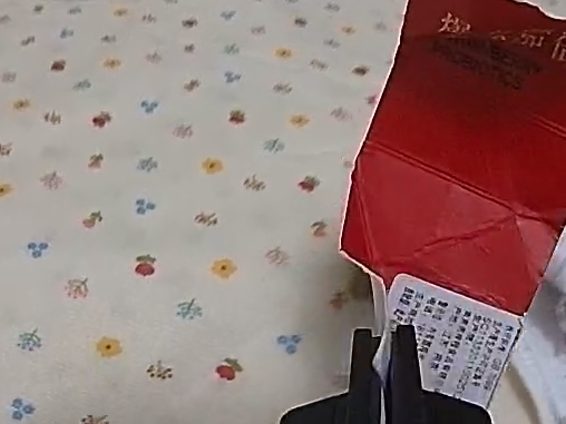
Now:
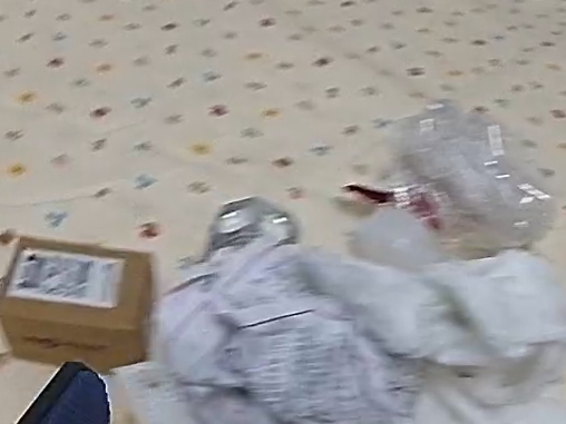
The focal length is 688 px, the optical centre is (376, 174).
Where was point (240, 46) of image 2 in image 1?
hidden
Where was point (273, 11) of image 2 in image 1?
out of view
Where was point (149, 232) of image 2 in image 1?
hidden
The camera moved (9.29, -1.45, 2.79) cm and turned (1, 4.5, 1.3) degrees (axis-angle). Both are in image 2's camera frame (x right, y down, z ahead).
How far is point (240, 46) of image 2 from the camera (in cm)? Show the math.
Same point in image 1: hidden, so can't triangulate
Depth ≈ 36.9 cm
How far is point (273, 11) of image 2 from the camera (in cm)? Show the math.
Same point in image 1: out of view, so can't triangulate
Depth ≈ 40.3 cm
